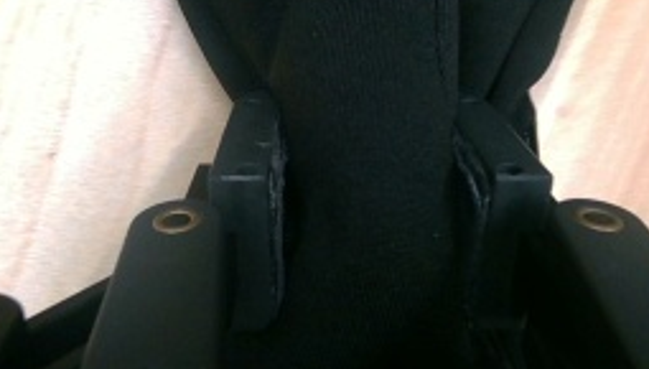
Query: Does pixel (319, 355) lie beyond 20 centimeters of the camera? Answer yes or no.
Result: No.
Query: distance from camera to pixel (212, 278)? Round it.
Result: Roughly 7 centimeters from the viewpoint.
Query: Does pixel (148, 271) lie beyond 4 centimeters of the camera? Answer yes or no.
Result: Yes.
